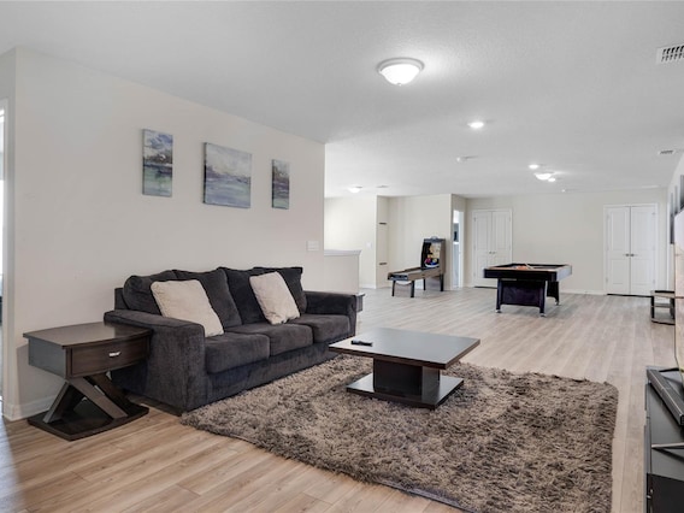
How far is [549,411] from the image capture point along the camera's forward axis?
2875 mm

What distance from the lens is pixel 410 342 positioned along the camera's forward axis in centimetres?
332

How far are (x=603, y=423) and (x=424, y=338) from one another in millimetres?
1272

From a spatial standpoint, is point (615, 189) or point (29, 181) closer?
point (29, 181)

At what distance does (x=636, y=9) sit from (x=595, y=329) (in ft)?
15.2

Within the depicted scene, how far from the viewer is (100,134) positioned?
327cm

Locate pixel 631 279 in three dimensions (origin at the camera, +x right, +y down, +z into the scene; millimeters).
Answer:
(6481, 526, 9818)

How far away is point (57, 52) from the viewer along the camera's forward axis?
9.64ft

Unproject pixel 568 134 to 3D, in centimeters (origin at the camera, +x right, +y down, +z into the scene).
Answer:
(257, -138, 496)

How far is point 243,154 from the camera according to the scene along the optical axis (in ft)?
14.4

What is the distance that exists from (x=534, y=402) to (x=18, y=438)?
323 centimetres

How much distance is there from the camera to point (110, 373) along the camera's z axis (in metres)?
3.27

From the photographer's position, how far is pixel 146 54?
2.96 m

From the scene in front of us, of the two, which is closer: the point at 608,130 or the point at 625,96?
the point at 625,96

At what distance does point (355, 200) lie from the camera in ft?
36.3

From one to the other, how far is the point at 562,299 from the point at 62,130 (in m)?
9.15

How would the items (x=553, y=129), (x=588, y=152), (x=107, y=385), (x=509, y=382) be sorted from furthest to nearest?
(x=588, y=152)
(x=553, y=129)
(x=509, y=382)
(x=107, y=385)

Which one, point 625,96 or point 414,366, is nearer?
point 414,366

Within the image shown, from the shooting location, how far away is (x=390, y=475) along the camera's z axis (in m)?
2.09

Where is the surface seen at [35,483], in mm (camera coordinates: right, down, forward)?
(-1437, 1064, 2064)

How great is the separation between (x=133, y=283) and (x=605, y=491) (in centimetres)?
312

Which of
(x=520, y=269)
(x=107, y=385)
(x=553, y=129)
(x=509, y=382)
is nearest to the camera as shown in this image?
(x=107, y=385)

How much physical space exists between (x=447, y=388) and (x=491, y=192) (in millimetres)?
7938
